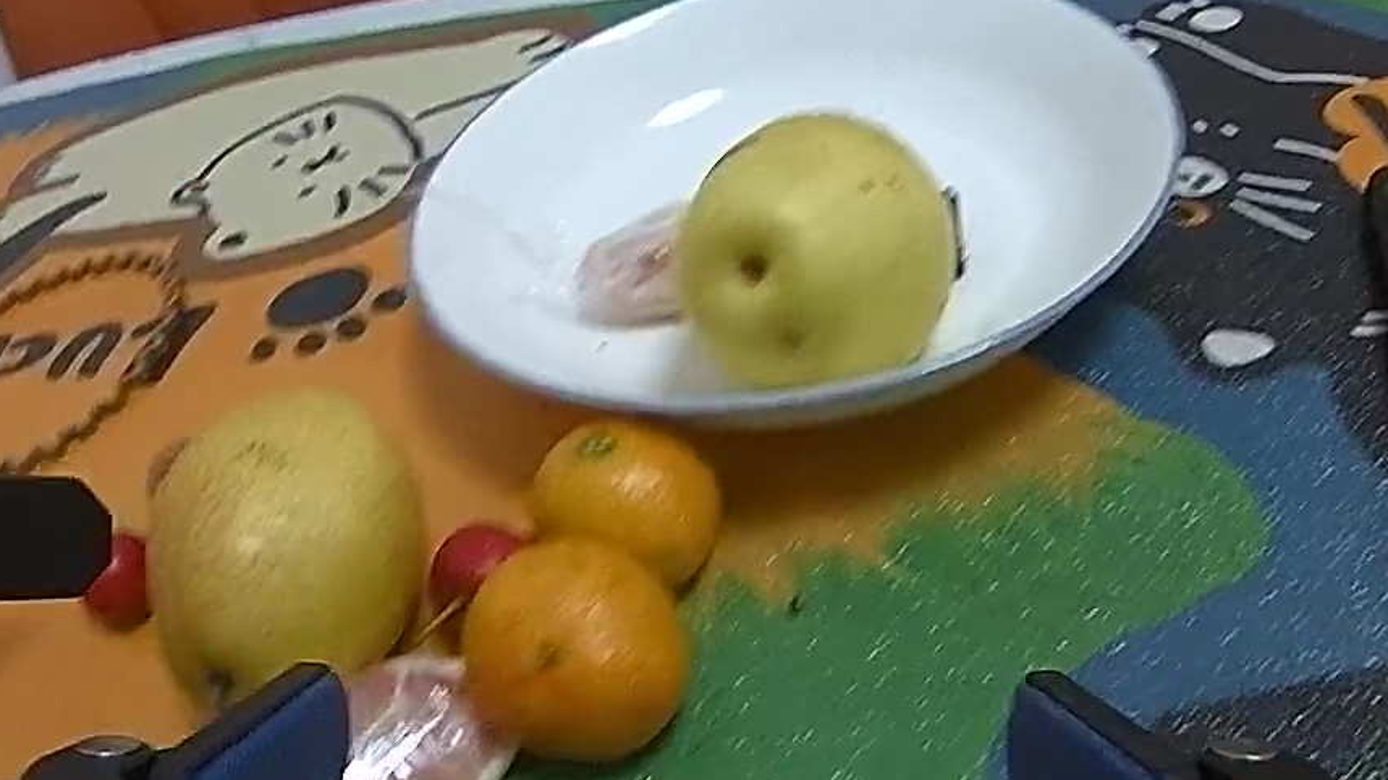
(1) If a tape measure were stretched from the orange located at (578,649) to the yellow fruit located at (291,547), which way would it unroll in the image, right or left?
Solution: Left
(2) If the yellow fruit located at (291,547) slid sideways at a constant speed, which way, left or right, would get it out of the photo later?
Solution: Right
